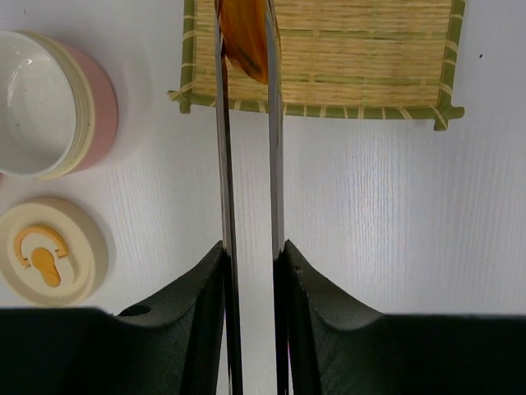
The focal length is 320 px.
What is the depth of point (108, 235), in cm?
32.2
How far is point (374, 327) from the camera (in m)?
0.040
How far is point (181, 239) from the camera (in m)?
0.312
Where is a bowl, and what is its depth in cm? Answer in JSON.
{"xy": [59, 110], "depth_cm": 28.8}
